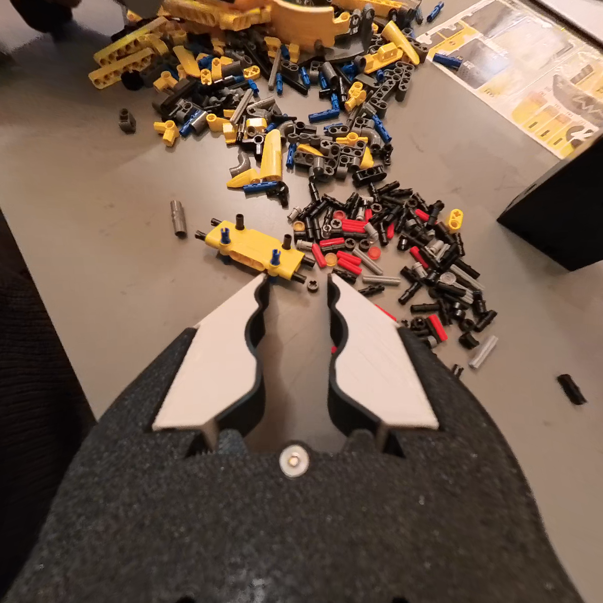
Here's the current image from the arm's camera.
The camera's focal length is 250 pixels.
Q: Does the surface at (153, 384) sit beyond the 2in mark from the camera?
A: yes
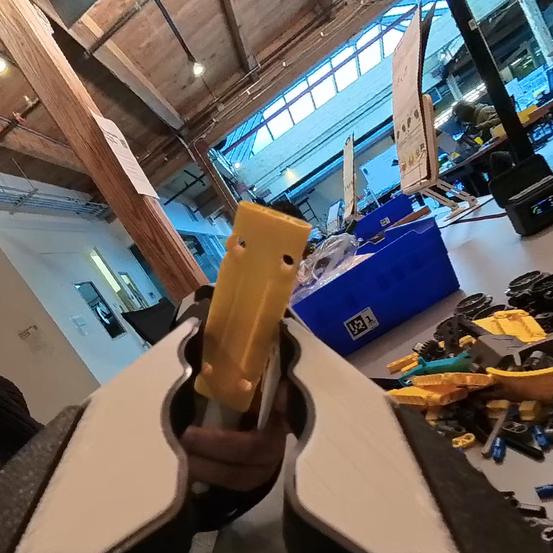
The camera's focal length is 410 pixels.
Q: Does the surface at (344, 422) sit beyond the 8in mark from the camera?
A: no
